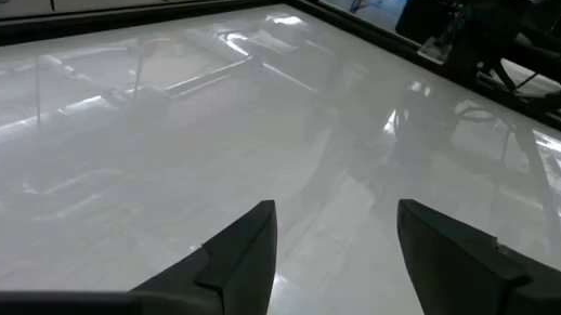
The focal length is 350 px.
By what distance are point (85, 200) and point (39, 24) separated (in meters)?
0.23

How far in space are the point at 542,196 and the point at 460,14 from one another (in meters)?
0.35

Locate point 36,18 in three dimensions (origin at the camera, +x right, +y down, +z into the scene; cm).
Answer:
(-23.2, -13.2, 34.7)

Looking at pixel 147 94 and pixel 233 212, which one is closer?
pixel 233 212

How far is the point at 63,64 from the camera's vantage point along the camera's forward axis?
0.32 m

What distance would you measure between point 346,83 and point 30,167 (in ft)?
1.15

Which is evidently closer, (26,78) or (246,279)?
(246,279)

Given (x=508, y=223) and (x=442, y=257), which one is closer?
(x=442, y=257)

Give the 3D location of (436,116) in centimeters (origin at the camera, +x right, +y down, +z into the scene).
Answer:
(20.7, -5.4, 45.0)

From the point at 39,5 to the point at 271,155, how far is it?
2501mm

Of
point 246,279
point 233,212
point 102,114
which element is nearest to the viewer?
point 246,279

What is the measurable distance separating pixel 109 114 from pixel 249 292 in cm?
24.9

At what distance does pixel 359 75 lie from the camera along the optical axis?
490mm

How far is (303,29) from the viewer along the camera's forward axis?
1.948 feet

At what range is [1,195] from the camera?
7.92 inches

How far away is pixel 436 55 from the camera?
24.02 inches

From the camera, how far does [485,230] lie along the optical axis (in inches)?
11.21

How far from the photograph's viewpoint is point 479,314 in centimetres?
6.2

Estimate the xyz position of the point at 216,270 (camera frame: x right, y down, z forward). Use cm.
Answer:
(-1.2, 2.1, 6.5)

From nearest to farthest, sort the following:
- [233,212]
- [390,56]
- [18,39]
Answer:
[233,212] < [18,39] < [390,56]

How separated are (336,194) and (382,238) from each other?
0.162 feet

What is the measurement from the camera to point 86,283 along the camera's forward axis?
6.84 inches

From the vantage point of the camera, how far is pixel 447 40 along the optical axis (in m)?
0.63
